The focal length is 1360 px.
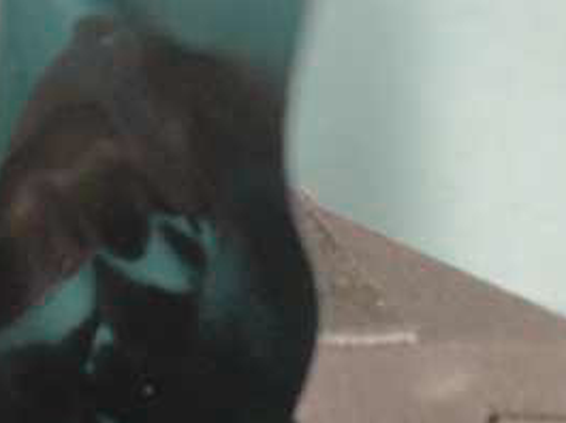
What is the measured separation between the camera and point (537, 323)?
4.09 inches

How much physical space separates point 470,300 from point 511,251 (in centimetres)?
10.7

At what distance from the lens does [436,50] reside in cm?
22.9

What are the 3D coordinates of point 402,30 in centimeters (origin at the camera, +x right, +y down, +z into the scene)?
(2.0, -3.0, 22.9)

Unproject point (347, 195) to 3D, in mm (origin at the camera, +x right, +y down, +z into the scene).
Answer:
(10, -2, 211)

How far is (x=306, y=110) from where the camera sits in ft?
0.71

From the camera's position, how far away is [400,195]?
0.700 feet

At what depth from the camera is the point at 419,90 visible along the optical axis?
0.736 feet

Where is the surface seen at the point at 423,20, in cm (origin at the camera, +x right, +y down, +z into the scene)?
(2.4, -3.2, 23.2)

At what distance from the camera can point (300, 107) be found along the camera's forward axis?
0.22 m

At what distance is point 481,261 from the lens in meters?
0.21

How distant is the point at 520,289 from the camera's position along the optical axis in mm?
210

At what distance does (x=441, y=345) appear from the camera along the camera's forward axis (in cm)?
9.9
